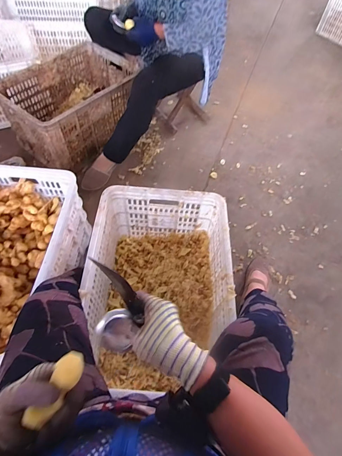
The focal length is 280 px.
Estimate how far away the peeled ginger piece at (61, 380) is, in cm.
33.3
